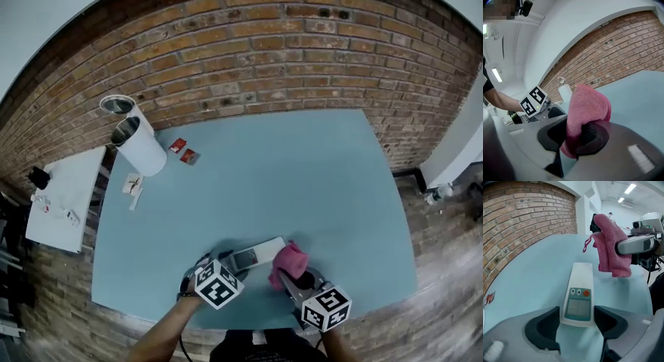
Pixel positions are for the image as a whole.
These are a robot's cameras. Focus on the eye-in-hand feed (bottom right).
**Question:** 3 in wide hole, the white remote control at <578, 296> pass or not
**Answer:** Yes

